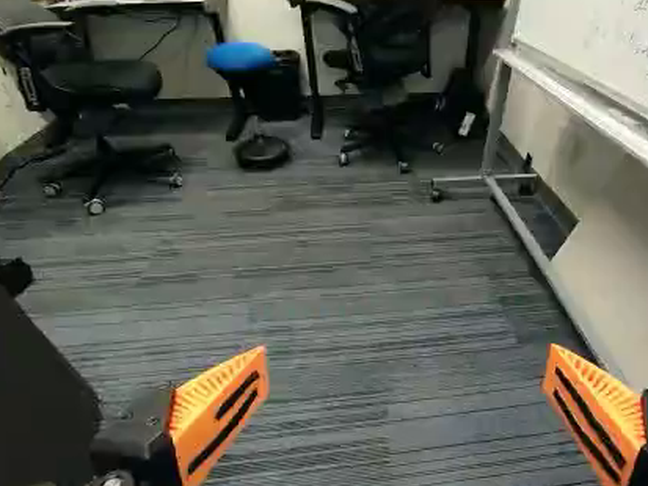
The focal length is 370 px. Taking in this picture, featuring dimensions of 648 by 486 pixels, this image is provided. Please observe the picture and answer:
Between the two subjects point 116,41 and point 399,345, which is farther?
point 116,41

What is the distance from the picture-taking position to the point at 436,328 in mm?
1214

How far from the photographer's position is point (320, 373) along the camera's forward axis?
114.1 centimetres

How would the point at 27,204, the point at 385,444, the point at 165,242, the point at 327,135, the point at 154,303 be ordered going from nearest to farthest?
1. the point at 385,444
2. the point at 154,303
3. the point at 165,242
4. the point at 27,204
5. the point at 327,135

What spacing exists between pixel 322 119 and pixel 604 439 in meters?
2.835

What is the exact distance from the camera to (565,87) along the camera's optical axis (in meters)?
1.028

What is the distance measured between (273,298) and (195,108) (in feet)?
7.469

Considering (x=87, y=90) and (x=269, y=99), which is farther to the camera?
(x=269, y=99)

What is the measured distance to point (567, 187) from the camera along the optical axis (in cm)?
152.7

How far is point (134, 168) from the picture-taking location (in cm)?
229.3

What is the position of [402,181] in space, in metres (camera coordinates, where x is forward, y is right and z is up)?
(2.055, 0.439, 0.348)

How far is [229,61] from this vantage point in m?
1.960

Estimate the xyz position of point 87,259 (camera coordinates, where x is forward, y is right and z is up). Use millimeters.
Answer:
(1740, -956, -74)

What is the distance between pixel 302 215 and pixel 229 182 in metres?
0.550

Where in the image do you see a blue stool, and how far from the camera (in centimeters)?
[240, 58], 196.3 centimeters

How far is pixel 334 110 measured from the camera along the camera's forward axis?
2991 mm

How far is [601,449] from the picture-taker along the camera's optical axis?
0.111m

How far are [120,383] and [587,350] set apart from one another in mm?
1464
